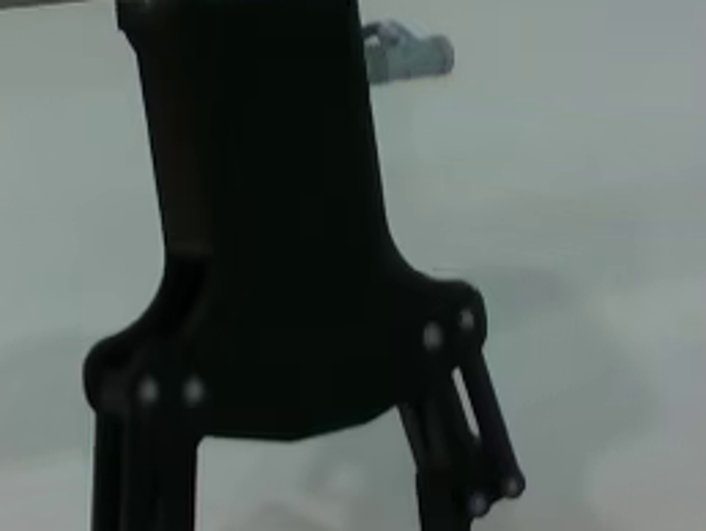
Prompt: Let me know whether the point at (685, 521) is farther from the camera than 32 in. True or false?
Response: false

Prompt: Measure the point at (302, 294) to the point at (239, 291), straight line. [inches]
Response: roughly 0.5 in

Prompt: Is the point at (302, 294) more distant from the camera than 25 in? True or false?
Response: false

